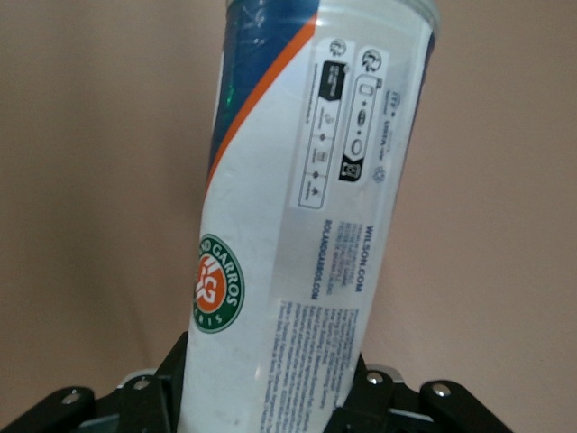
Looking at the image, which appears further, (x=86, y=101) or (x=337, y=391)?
(x=86, y=101)

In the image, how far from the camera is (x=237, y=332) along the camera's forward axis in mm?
102

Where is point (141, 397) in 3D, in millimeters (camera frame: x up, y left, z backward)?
(-55, 46, -106)

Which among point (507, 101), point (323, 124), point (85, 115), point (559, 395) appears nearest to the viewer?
point (323, 124)

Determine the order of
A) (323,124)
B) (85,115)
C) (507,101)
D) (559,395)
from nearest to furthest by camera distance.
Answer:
1. (323,124)
2. (559,395)
3. (507,101)
4. (85,115)

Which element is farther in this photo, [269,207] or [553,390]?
[553,390]

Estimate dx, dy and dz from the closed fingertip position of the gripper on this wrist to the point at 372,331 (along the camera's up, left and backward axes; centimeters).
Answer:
(-2.9, -7.5, -10.8)

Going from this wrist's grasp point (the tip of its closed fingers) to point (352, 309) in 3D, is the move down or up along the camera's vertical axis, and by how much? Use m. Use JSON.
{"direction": "up", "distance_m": 0.032}

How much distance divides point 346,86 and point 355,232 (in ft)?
0.132

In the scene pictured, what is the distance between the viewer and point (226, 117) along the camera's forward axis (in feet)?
0.323

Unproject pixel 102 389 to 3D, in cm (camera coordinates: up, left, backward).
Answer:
(-14.2, 15.5, -28.5)

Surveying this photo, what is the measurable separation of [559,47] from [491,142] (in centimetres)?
10.1

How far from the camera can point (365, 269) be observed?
0.341 feet

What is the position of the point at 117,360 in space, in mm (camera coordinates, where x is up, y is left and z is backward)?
(-119, 144, -288)

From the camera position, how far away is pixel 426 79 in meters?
0.299

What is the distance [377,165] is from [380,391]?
6.9cm

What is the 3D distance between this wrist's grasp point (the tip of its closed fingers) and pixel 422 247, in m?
0.167

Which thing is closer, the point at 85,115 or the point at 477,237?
the point at 477,237

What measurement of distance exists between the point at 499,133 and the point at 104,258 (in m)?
0.353

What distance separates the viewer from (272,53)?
0.299 feet

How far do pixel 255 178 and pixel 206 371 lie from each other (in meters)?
0.061

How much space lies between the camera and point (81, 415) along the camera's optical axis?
10.0 cm

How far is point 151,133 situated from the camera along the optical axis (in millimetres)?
314

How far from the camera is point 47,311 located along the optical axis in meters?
0.302

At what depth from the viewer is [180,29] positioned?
32.8 centimetres

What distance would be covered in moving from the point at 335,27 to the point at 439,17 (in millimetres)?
280

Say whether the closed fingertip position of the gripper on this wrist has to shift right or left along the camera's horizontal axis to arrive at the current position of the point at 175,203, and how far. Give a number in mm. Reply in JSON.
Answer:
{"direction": "left", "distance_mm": 89}
